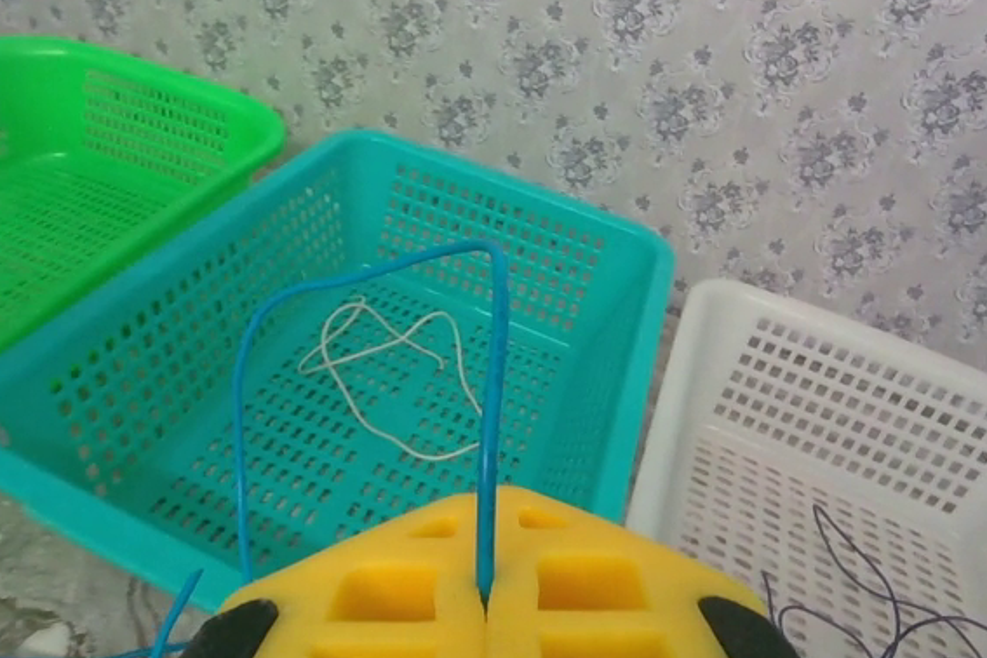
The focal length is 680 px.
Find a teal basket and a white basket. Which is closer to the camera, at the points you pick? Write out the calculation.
Teal basket: pixel (98, 422), depth ~ 32.4 cm
White basket: pixel (794, 406), depth ~ 45.8 cm
Depths: 32.4 < 45.8
Answer: teal basket
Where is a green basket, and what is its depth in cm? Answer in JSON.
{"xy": [79, 152], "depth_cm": 57.5}
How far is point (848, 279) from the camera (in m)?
0.562
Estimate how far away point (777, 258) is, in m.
0.570
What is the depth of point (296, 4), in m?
0.573
